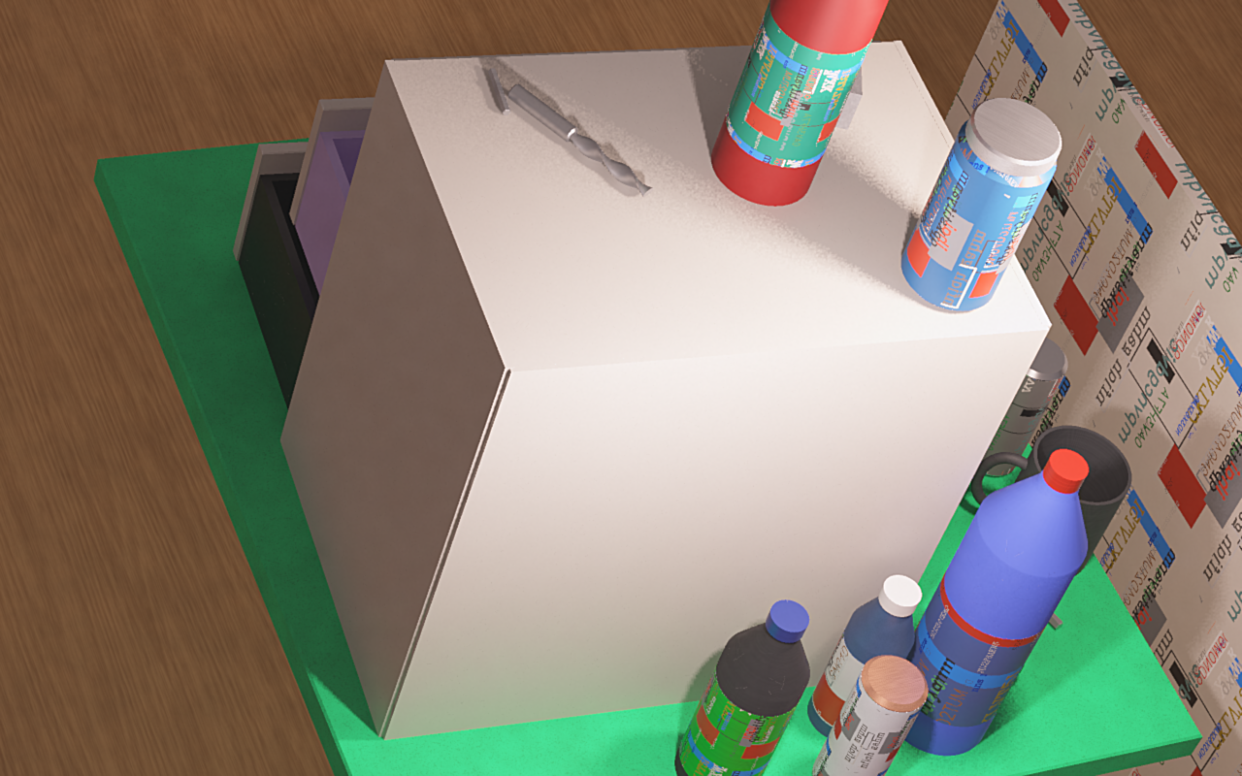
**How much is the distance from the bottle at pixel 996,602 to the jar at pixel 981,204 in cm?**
37 centimeters.

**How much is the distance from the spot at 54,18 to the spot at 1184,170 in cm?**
175 centimeters.

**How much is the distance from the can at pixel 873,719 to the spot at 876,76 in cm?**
49 centimeters.

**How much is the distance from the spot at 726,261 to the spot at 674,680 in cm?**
40 centimeters.

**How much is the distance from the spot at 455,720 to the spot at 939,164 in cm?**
56 centimeters.

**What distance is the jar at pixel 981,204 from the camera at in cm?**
223 centimeters.

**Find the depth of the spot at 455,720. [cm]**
247 centimeters.

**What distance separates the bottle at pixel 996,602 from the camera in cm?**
246 centimeters.

